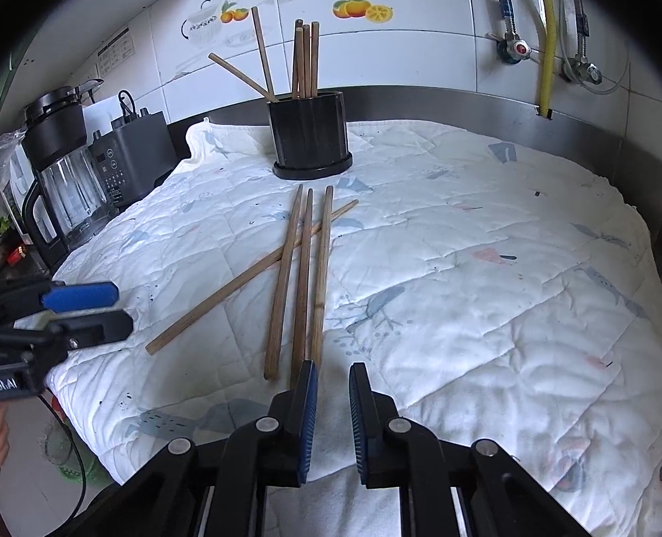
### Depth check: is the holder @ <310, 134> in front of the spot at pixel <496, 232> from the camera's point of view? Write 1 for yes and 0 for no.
0

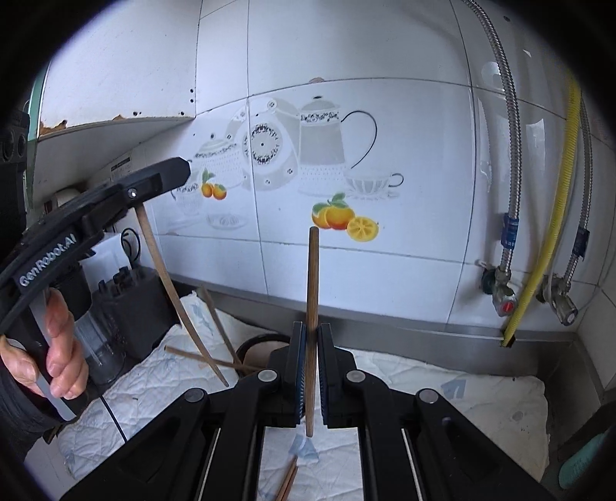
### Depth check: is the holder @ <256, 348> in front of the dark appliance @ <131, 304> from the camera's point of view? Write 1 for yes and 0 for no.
1

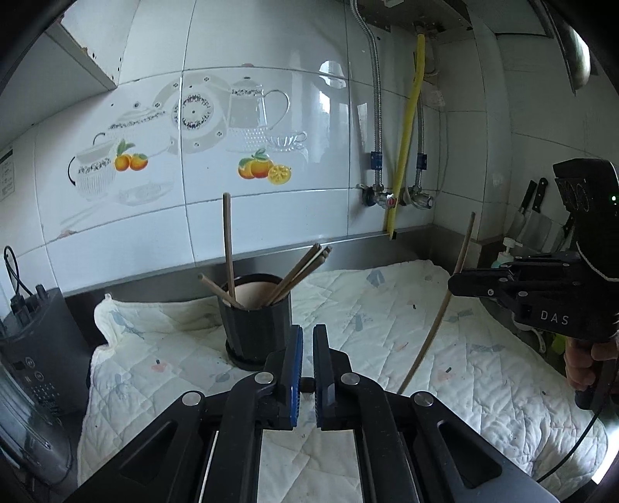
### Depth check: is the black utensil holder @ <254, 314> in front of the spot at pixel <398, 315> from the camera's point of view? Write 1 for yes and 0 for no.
1

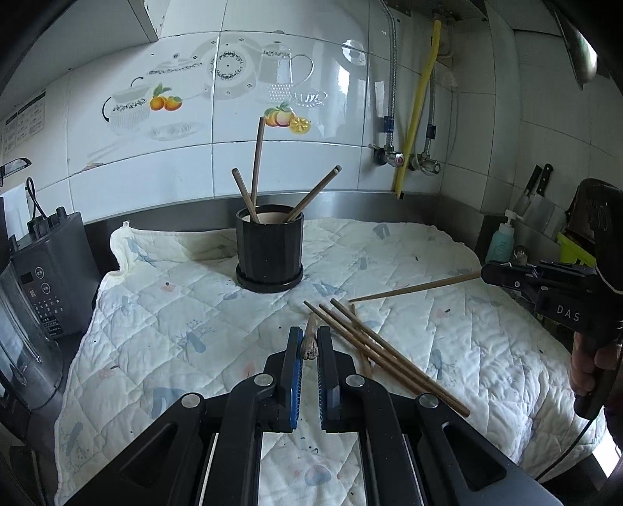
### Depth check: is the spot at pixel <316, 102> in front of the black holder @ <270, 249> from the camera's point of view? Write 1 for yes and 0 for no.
0

